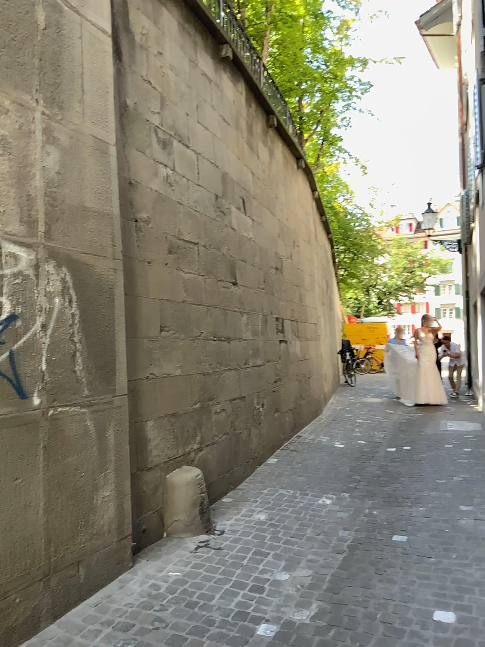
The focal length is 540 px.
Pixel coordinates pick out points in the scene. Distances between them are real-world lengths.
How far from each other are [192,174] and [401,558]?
3.51 metres

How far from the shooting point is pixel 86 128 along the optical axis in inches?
131

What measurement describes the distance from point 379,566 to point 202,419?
1919 millimetres

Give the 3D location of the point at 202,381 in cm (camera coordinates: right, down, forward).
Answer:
(-37, 53, 477)

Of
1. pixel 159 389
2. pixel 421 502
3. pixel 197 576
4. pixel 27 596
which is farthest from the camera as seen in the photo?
pixel 421 502

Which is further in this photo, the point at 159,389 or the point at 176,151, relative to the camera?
the point at 176,151

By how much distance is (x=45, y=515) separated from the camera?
289 cm

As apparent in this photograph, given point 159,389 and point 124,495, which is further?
point 159,389

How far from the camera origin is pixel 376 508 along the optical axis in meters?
4.44

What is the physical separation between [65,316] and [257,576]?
1978mm

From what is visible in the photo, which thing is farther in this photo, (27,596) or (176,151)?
(176,151)

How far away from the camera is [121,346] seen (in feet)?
11.5

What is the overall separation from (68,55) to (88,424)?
2203 millimetres

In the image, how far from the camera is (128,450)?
12.1 feet

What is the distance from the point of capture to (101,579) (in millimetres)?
3252

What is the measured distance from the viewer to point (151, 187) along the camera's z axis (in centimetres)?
418

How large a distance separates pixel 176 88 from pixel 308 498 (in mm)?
3794

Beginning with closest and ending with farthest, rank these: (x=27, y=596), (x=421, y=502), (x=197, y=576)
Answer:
(x=27, y=596) → (x=197, y=576) → (x=421, y=502)

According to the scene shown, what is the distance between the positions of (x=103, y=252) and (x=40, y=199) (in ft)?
1.95

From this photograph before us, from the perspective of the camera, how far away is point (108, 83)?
140 inches

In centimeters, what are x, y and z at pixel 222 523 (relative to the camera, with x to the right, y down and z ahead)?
(-17, 159, 426)

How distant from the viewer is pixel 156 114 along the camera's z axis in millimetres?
4332

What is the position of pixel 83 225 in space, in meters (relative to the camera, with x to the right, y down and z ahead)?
(-0.97, -0.59, 3.27)
